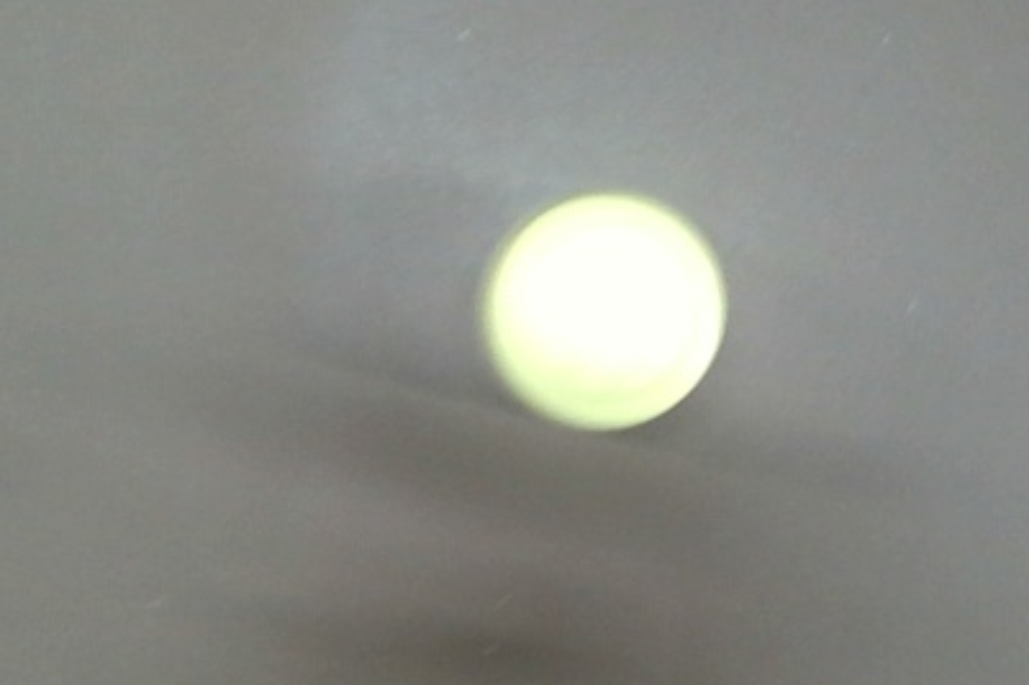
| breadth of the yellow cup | 59 millimeters |
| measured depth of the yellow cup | 234 millimeters |
